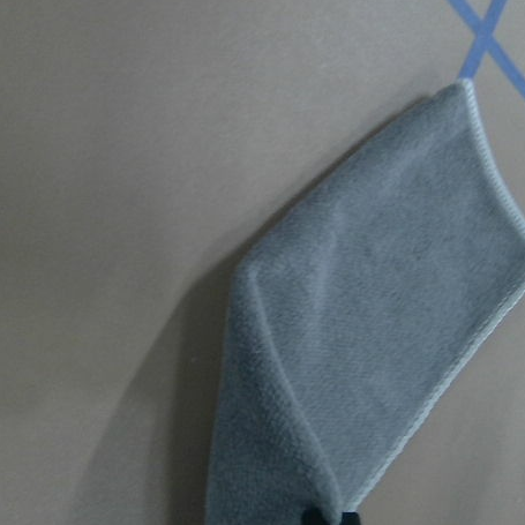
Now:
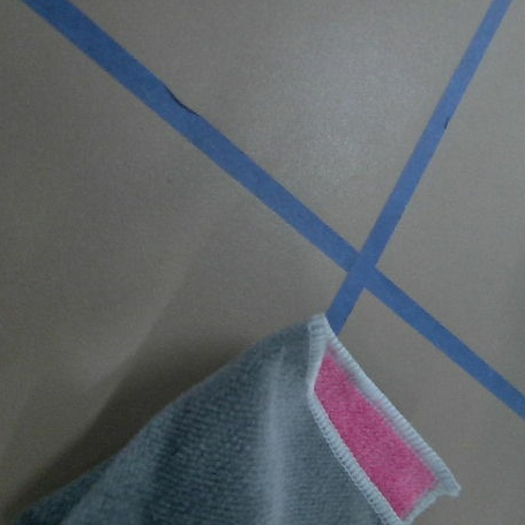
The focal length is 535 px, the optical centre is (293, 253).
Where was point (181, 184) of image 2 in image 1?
out of view
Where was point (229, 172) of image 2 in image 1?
out of view
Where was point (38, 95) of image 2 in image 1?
out of view
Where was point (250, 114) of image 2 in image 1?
out of view
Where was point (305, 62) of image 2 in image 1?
out of view
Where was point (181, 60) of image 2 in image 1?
out of view
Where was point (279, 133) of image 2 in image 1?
out of view
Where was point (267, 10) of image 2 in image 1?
out of view
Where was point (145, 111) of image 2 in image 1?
out of view
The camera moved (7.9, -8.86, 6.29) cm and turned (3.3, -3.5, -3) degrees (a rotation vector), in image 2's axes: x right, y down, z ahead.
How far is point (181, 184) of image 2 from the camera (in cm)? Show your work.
Match in image 1: out of view, so can't triangulate
Estimated depth ≈ 18.3 cm
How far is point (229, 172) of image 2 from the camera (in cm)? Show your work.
Match in image 1: out of view, so can't triangulate
Estimated depth ≈ 19.2 cm
